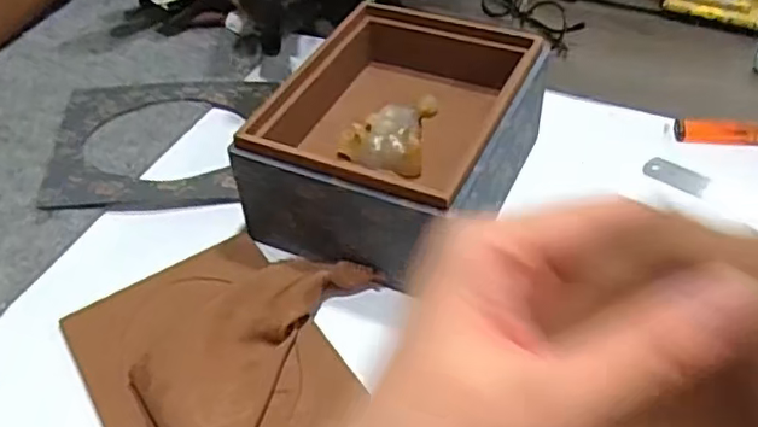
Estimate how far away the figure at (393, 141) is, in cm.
57.5
